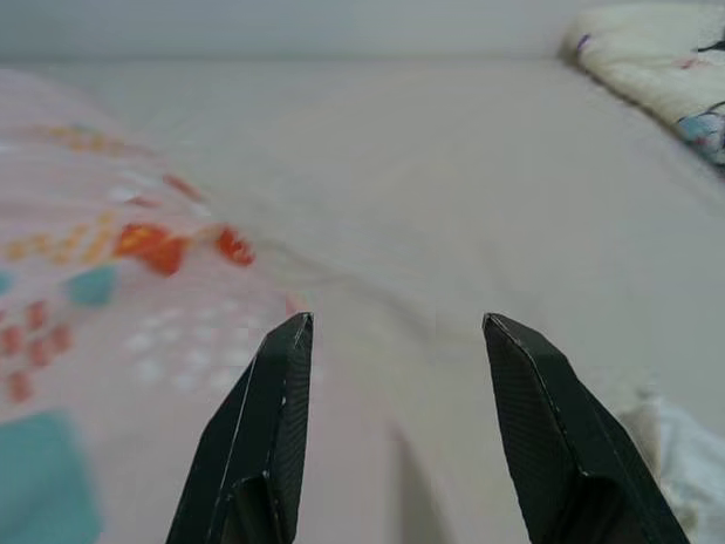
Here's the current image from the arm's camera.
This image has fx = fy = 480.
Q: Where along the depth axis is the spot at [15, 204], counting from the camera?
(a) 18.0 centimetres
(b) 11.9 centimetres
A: a
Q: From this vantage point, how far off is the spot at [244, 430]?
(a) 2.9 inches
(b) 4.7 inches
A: a
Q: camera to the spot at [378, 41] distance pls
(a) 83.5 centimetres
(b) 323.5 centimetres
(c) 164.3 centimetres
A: a
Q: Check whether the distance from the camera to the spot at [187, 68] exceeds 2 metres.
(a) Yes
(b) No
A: b
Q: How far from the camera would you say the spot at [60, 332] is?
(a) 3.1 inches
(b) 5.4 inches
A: b
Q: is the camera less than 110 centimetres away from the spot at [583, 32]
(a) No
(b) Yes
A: b
